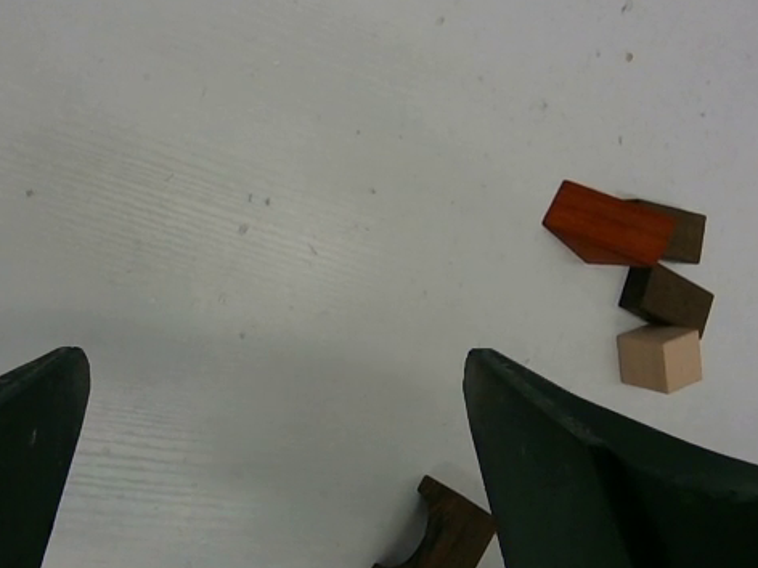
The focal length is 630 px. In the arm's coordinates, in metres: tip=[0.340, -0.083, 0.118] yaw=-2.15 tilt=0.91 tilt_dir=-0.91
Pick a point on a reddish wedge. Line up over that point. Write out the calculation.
Reddish wedge: at (607, 225)
Where the gripper would land: (168, 348)
Error right in the picture ≈ 0.223 m
Error up in the picture ≈ 0.060 m
Picture right, in the arm's axes = (cos(yaw), sin(yaw)) = (cos(-2.15), sin(-2.15)) = (-0.547, -0.837)
Picture up, in the arm's axes = (-sin(yaw), cos(yaw)) = (0.837, -0.547)
Move = error right · picture right + error up · picture up = 0.223 · (-0.547, -0.837) + 0.060 · (0.837, -0.547) = (-0.072, -0.219) m
New position = tip + move = (0.340, -0.083) + (-0.072, -0.219) = (0.268, -0.302) m
Length of the move = √((-0.072)² + (-0.219)²) = 0.231 m
Lined up before the move (within 0.02 m)? 0.231 ≥ 0.02, so no
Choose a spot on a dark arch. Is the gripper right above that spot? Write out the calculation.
Dark arch: at (431, 554)
Where the gripper would land: (168, 348)
Error right in the picture ≈ 0.120 m
Error up in the picture ≈ -0.099 m
Picture right, in the arm's axes = (cos(yaw), sin(yaw)) = (cos(-2.15), sin(-2.15)) = (-0.547, -0.837)
Picture up, in the arm's axes = (-sin(yaw), cos(yaw)) = (0.837, -0.547)
Move = error right · picture right + error up · picture up = 0.120 · (-0.547, -0.837) + (-0.099) · (0.837, -0.547) = (-0.149, -0.046) m
New position = tip + move = (0.340, -0.083) + (-0.149, -0.046) = (0.191, -0.129) m
Length of the move = √((-0.149)² + (-0.046)²) = 0.156 m
Lined up (within 0.02 m)? 0.156 ≥ 0.02, so no
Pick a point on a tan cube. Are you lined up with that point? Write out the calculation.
Tan cube: at (659, 358)
Where the gripper would land: (168, 348)
Error right in the picture ≈ 0.265 m
Error up in the picture ≈ -0.012 m
Picture right, in the arm's axes = (cos(yaw), sin(yaw)) = (cos(-2.15), sin(-2.15)) = (-0.547, -0.837)
Picture up, in the arm's axes = (-sin(yaw), cos(yaw)) = (0.837, -0.547)
Move = error right · picture right + error up · picture up = 0.265 · (-0.547, -0.837) + (-0.012) · (0.837, -0.547) = (-0.155, -0.215) m
New position = tip + move = (0.340, -0.083) + (-0.155, -0.215) = (0.185, -0.298) m
Length of the move = √((-0.155)² + (-0.215)²) = 0.265 m
Lined up (within 0.02 m)? 0.265 ≥ 0.02, so no
